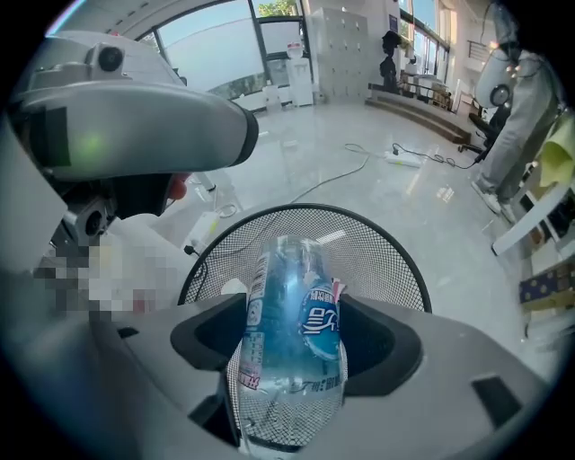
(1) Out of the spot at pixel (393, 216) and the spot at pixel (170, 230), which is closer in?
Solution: The spot at pixel (393, 216).
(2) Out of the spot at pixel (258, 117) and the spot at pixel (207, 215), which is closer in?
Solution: The spot at pixel (207, 215).
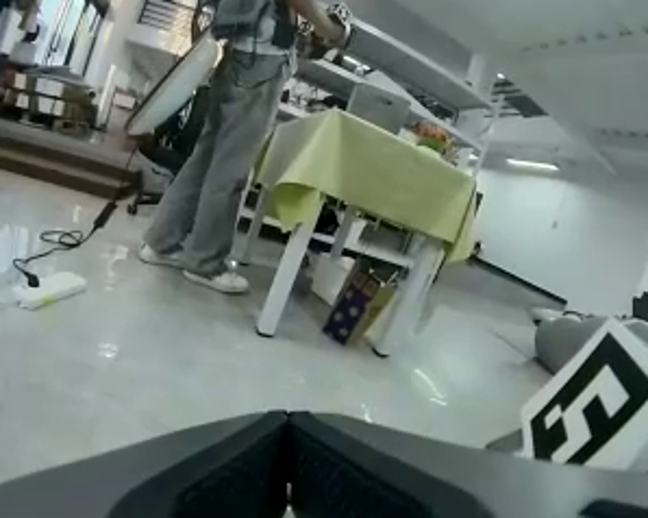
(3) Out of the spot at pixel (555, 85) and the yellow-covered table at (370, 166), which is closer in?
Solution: The yellow-covered table at (370, 166).
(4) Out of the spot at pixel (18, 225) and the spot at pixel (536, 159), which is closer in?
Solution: The spot at pixel (18, 225).
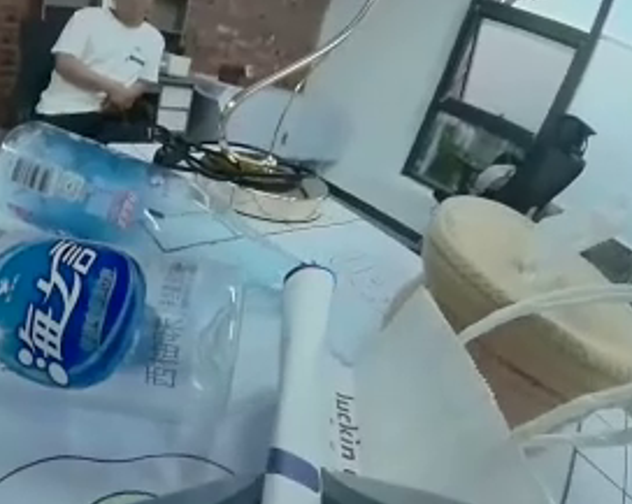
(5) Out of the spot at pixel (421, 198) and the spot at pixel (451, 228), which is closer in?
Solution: The spot at pixel (451, 228).
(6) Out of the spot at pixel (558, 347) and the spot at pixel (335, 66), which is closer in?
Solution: The spot at pixel (558, 347).
